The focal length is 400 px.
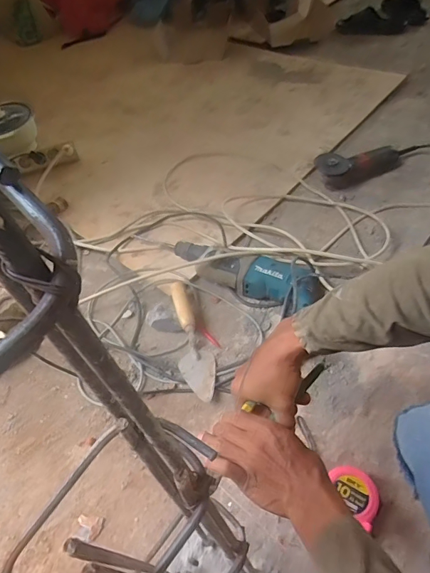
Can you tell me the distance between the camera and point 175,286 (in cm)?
87.5

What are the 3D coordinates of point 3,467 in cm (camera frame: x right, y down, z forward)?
(-37.8, 32.4, 72.2)

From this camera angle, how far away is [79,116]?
1.377m

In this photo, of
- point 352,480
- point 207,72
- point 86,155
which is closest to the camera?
point 352,480

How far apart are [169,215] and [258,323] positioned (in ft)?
1.273

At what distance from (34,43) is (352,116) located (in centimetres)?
147.7

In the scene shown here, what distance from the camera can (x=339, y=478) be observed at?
0.630 metres

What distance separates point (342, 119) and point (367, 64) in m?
0.717

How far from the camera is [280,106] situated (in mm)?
1374

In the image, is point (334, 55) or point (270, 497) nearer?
point (270, 497)

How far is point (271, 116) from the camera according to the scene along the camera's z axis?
1.327 m

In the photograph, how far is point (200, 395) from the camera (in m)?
0.752

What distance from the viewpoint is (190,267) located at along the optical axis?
3.069 feet

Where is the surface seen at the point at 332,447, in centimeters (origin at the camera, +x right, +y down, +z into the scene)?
(20.4, 28.0, 70.0)

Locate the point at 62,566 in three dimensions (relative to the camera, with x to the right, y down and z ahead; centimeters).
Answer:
(-23.6, 43.2, 62.3)

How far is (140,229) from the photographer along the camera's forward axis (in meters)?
1.040

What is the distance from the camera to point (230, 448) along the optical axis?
45.0 centimetres

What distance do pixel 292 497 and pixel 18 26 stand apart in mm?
2147

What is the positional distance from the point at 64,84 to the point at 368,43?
4.379ft

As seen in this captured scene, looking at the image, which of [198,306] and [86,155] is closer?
[198,306]

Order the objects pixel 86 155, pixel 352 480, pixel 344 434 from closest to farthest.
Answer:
pixel 352 480 < pixel 344 434 < pixel 86 155

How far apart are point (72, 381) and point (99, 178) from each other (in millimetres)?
632

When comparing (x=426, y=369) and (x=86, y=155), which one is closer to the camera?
(x=426, y=369)
